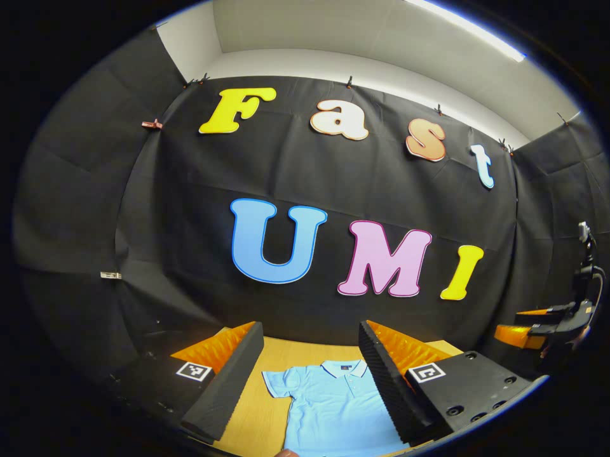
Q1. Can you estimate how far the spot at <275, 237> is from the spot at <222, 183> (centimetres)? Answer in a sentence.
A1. The distance from the spot at <222, 183> to the spot at <275, 237> is 29 cm.

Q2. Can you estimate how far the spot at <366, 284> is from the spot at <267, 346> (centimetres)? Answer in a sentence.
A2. The distance from the spot at <267, 346> to the spot at <366, 284> is 48 cm.

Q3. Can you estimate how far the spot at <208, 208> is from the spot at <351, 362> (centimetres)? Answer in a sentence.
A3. The distance from the spot at <351, 362> to the spot at <208, 208> is 83 cm.

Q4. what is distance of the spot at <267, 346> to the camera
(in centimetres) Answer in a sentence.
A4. Seen from the camera, the spot at <267, 346> lies at a depth of 66 cm.

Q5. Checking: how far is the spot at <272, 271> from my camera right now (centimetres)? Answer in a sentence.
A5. From the lens, the spot at <272, 271> is about 68 cm away.

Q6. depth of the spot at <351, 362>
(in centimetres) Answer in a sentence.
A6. The photo places the spot at <351, 362> at a depth of 59 cm.

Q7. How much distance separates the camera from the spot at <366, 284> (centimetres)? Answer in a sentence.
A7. The photo places the spot at <366, 284> at a depth of 69 cm.

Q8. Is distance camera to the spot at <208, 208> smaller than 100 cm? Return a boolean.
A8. True

